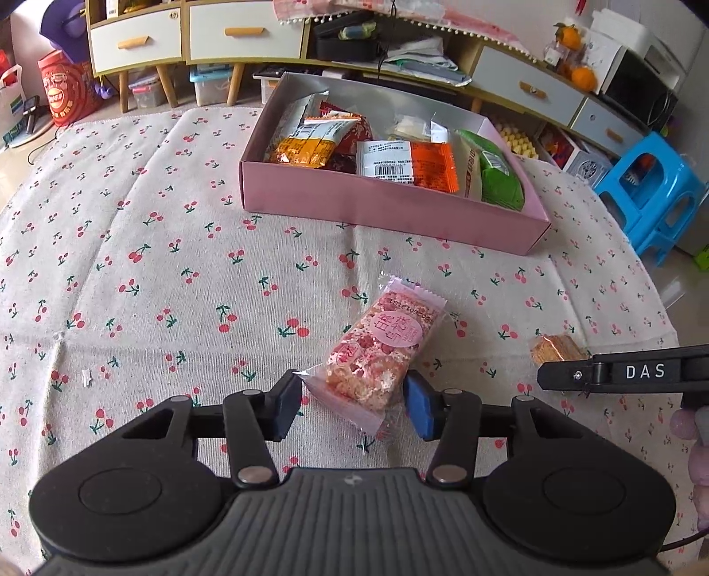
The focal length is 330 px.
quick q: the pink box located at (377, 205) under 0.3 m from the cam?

Yes.

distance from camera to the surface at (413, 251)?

Around 0.244 m.

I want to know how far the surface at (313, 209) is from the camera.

Around 0.230 m.

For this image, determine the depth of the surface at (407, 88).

Around 0.898 m.

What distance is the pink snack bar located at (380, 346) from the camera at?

Around 0.153 m.

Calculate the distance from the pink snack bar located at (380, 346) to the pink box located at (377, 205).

Around 0.118 m.

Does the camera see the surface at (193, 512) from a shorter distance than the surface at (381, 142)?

Yes.

